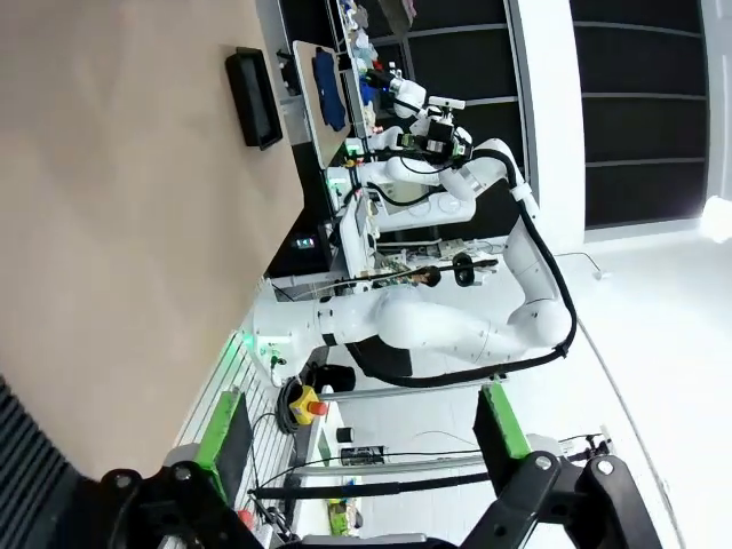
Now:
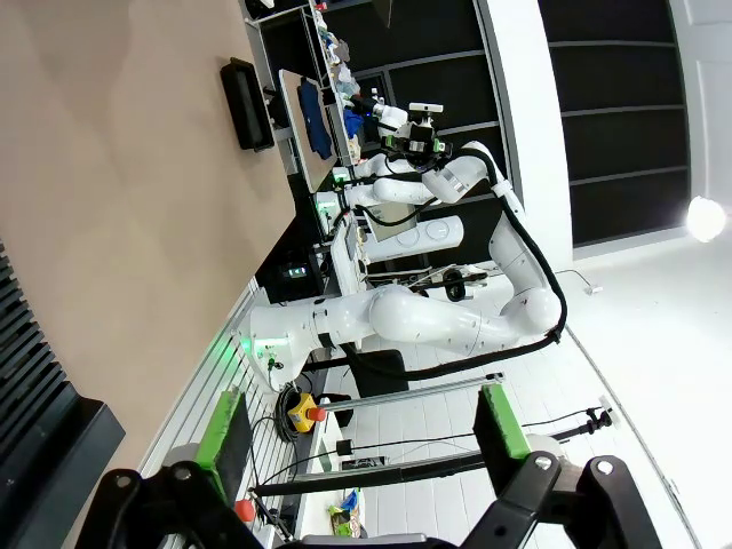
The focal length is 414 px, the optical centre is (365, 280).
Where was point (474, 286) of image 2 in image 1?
[483, 272]
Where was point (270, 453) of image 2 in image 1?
[270, 447]
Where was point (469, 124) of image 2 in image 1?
[487, 97]
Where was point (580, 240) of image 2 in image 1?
[592, 223]
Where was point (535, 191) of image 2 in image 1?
[551, 172]
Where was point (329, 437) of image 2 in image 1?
[330, 426]
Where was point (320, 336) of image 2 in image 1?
[324, 336]
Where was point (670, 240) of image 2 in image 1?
[683, 232]
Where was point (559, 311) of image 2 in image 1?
[569, 325]
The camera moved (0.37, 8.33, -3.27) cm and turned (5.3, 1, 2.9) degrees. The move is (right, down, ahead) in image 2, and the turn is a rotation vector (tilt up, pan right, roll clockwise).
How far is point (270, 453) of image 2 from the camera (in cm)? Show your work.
Match in image 1: (270, 447)
Lens distortion: too large to triangulate
Depth by eye ≈ 88.3 cm
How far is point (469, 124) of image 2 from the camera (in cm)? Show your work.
Match in image 1: (487, 97)
Lens distortion: too large to triangulate
Depth by eye ≈ 447.3 cm
